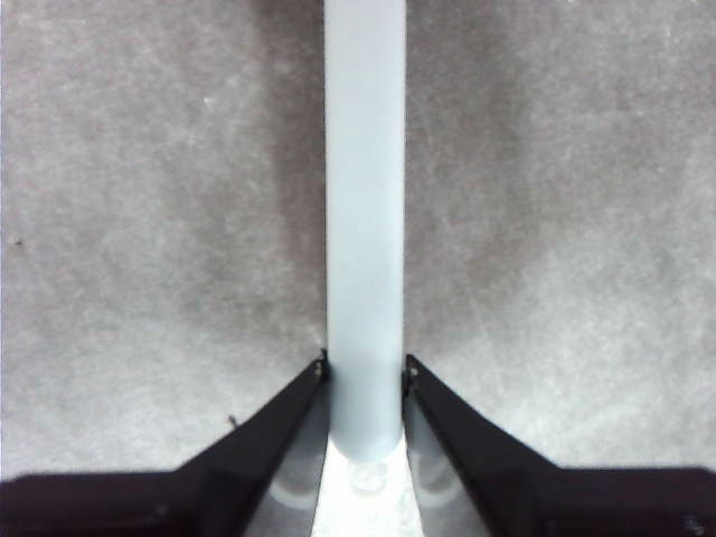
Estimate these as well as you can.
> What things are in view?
pale rounded rod, two dark gripper fingers, mottled grey surface
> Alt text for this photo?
A pale, smooth rod with a rounded end extends down between two dark gripper fingers over a mottled grey surface.
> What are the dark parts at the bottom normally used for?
gripping and holding objects
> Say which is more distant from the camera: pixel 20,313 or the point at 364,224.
pixel 20,313
